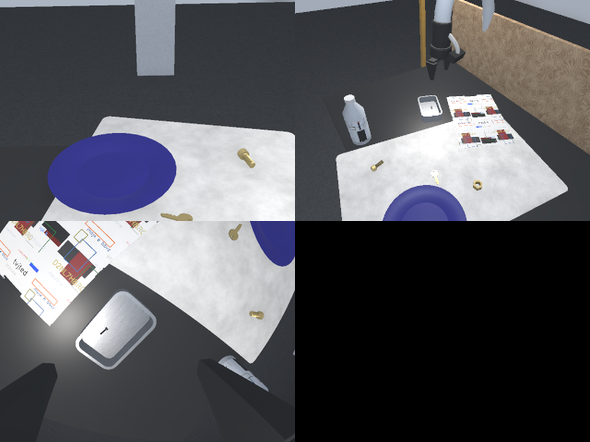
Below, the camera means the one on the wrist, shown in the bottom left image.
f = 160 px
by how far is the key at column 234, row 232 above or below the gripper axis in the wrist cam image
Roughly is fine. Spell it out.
up fourteen centimetres
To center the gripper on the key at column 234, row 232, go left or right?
right
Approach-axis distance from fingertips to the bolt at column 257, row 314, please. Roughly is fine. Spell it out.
twenty centimetres
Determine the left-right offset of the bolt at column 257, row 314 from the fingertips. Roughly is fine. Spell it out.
right twenty-nine centimetres
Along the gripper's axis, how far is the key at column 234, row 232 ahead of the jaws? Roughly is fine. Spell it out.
twenty-one centimetres
